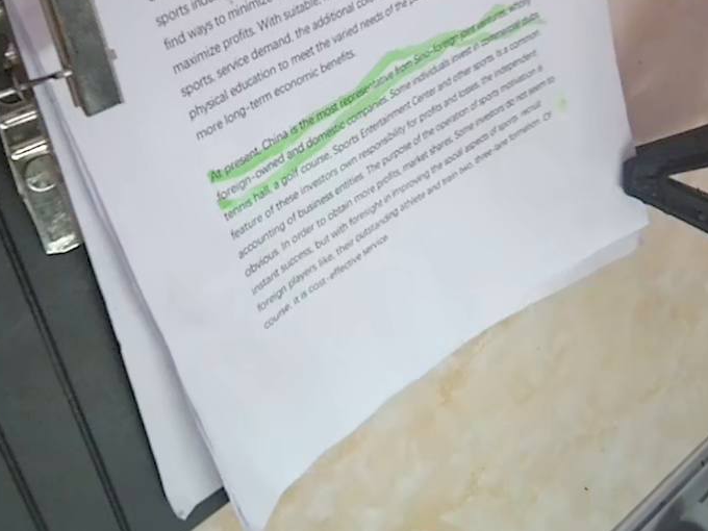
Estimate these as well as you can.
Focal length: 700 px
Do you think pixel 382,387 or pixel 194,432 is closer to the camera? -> pixel 194,432
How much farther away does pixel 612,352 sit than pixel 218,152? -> approx. 7 in
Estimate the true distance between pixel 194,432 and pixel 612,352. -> approx. 9 in
